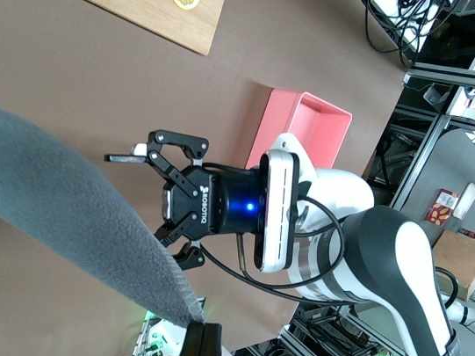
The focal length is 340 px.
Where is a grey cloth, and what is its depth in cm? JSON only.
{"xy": [3, 162], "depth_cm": 15.2}
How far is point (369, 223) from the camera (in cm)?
35.8
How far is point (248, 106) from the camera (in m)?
0.838
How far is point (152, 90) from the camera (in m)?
0.661
